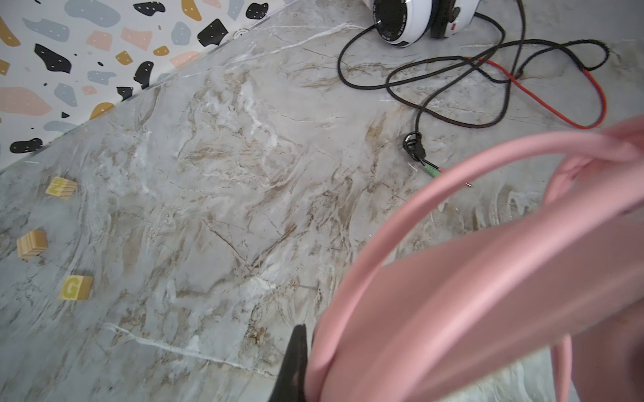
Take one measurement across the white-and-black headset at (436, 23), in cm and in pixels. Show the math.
Physical size ≈ 13.5 cm
Opposite edges: (375, 23), (469, 23)
Size in the image = 469 - 375 = 94 px
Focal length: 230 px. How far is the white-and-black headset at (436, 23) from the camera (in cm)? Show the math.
Depth = focal length · physical size / size in the image = 230 · 13.5 / 94 = 33.0 cm
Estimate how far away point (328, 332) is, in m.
0.061
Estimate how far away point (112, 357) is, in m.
0.290
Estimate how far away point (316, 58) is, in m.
0.397
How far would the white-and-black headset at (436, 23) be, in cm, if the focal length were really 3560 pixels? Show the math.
Depth = focal length · physical size / size in the image = 3560 · 13.5 / 94 = 511.3 cm
